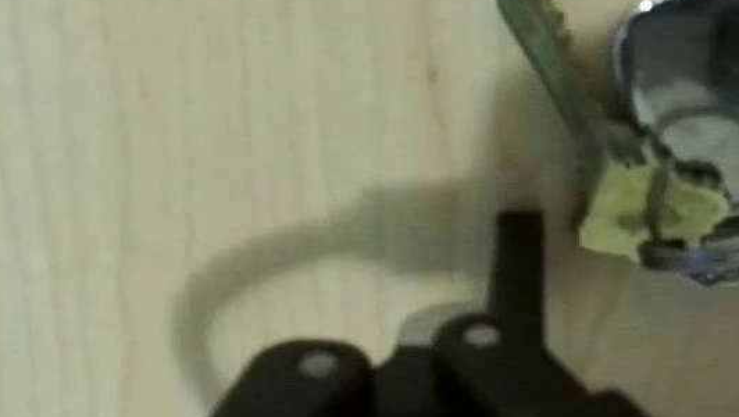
> Check the photo: how much farther is the keys at (702, 193) than the surface at (428, 387)? [mm] Answer in JSON.
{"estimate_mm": 27}
> Let me know the depth of the grey-green key at (552, 50). [mm] Answer in JSON.
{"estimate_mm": 139}
> depth from camera for the surface at (450, 95)
[mm] Answer in JSON.
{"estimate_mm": 147}
> How far is the shiny fob at (709, 64) from me, looking through this camera? [mm] Answer in JSON.
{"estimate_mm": 139}
> Between the shiny fob at (709, 64) and the keys at (702, 193), how far is it? [mm] Answer in JSON.
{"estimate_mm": 20}
> For the surface at (347, 68) and the surface at (738, 412), whose distance to the camera is larger? Answer in JSON.
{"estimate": "surface at (738, 412)"}
